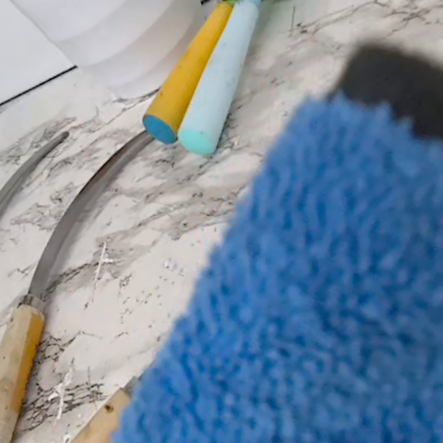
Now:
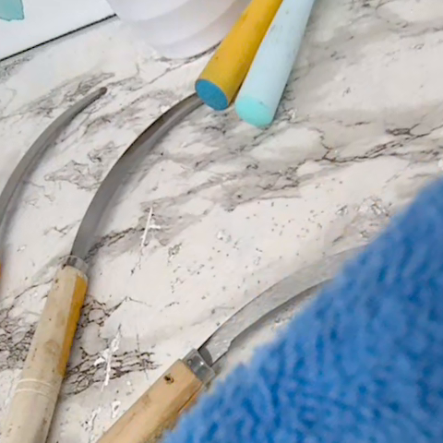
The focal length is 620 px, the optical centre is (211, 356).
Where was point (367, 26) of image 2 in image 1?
[305, 51]
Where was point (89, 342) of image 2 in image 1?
[45, 378]
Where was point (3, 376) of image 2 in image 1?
out of view
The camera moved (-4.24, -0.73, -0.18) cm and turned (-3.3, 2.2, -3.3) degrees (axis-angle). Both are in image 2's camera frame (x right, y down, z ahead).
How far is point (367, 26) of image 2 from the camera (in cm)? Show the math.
Match in image 1: (305, 51)
Lens distortion: small, but non-square pixels can throw off triangulation
Estimated depth ≈ 38.5 cm
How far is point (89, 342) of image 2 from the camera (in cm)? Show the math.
Match in image 1: (45, 378)
Lens distortion: small
With the camera's turn undone = (45, 378) rotated by (3.3, -2.2, 3.3) degrees = (19, 332)
Disparity in x = 19 - 89 = -70 px
Pixels from centre = 19 - 211 = -192 px
Depth = (focal length * move right - pixels from centre * move ahead) / disparity = (620 * (-4.24) - (-192) * (-0.18)) / (-70) = (-2628.8 - 34.56) / (-70) = -2663.36 / (-70) = 38.0 cm
